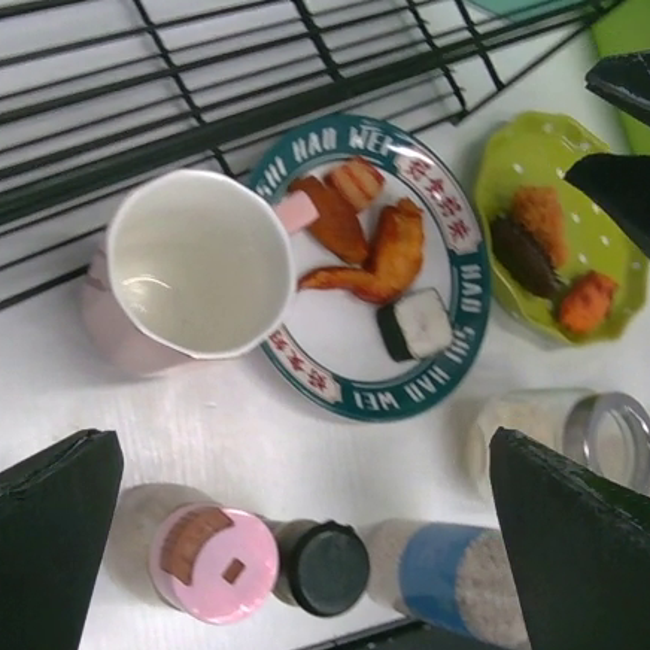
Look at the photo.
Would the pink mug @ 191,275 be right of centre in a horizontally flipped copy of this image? Yes.
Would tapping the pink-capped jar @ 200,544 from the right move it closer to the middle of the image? No.
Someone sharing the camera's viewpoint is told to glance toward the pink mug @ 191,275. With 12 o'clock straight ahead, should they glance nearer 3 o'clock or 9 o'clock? 9 o'clock.
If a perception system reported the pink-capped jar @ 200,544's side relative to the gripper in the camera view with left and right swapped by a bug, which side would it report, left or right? Right.
